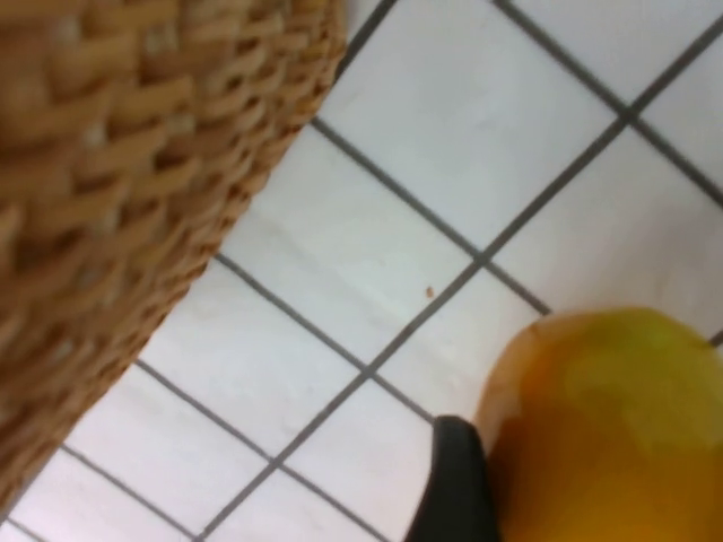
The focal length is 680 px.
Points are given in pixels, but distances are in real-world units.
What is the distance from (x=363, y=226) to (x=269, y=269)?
1.05 inches

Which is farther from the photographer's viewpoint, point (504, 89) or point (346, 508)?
point (346, 508)

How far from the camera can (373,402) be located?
0.181 meters

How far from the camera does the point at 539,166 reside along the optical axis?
14.7 centimetres

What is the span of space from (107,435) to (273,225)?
0.086 meters

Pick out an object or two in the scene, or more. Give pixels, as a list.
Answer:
- basket wall [114, 169]
- fruit [610, 429]

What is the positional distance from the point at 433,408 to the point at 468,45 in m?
0.091

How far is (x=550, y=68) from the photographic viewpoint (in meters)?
0.138

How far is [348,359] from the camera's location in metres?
0.176

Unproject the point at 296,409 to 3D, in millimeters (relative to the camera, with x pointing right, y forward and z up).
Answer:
(-15, 185, -36)

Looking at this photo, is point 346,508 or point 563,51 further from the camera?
point 346,508

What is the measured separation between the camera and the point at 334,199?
0.519 feet

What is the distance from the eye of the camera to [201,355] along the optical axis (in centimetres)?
18.2

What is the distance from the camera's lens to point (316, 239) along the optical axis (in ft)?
0.536

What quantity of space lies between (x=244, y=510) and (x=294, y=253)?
0.087 m

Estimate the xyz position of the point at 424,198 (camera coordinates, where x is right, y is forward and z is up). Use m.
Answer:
(0.017, 0.155, 0.018)

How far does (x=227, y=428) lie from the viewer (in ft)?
0.628
